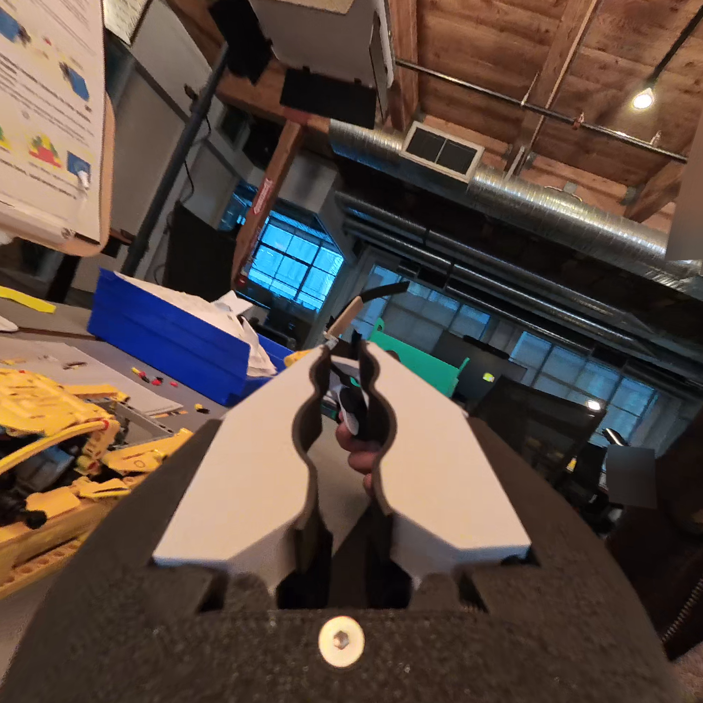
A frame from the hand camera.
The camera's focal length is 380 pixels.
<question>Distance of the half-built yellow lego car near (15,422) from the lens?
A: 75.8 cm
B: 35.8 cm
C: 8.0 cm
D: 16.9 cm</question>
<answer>D</answer>
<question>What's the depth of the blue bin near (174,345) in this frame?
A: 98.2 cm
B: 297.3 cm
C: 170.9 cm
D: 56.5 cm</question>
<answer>D</answer>
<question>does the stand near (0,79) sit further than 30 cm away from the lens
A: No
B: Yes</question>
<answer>B</answer>
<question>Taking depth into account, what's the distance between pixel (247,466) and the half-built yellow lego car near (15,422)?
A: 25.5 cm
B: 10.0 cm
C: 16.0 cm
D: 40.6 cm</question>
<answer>C</answer>
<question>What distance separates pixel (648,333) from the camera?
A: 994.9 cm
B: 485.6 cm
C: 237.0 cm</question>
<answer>B</answer>
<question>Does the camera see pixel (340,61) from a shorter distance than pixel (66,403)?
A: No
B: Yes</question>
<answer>A</answer>
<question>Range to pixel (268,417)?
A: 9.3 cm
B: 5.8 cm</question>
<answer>A</answer>
